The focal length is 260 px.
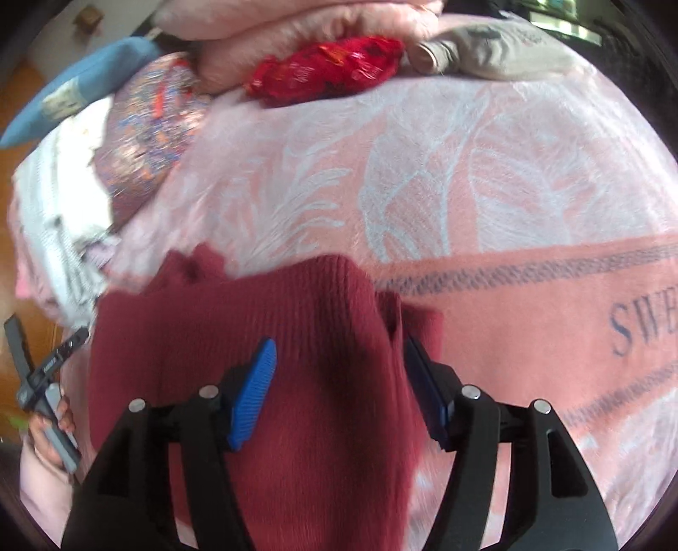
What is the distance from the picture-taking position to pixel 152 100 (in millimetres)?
287

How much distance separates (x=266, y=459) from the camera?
13.4 cm

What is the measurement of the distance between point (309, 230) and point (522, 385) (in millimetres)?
205

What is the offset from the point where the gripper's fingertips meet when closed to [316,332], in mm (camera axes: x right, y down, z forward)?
(-16, -3, 32)

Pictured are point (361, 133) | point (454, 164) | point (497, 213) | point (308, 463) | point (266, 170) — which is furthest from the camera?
point (266, 170)

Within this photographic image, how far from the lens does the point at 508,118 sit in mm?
196

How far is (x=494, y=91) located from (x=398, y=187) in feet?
0.69

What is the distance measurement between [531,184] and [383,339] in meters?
0.18

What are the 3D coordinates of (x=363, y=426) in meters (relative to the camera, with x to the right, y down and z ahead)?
(0.013, 0.083, 0.130)

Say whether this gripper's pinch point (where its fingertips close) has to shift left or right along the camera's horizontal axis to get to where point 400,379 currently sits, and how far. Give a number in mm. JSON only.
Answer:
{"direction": "right", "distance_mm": 33}

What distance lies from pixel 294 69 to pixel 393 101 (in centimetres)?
20.0

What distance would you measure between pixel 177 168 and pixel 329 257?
426 mm

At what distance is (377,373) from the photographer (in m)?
0.14

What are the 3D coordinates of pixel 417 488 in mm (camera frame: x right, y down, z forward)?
(50, 135, 123)

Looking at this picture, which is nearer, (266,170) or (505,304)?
(505,304)

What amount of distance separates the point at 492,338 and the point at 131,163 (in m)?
0.49

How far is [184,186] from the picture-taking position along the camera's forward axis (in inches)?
13.91

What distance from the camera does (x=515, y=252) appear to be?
156mm

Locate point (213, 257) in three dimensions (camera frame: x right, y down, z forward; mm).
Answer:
(-123, -21, 232)

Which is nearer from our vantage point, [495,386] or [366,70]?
[495,386]

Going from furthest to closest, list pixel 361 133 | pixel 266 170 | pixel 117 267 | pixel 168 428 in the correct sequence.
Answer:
1. pixel 117 267
2. pixel 266 170
3. pixel 361 133
4. pixel 168 428

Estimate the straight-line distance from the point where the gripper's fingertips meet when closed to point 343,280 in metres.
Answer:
0.05

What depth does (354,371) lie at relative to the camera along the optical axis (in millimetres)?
144

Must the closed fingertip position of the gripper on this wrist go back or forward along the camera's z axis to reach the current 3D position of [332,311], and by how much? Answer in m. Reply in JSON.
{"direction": "forward", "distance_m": 0.031}

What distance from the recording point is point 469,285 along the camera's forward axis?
16.0cm

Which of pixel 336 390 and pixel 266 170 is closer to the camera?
pixel 336 390

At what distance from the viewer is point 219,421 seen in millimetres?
68
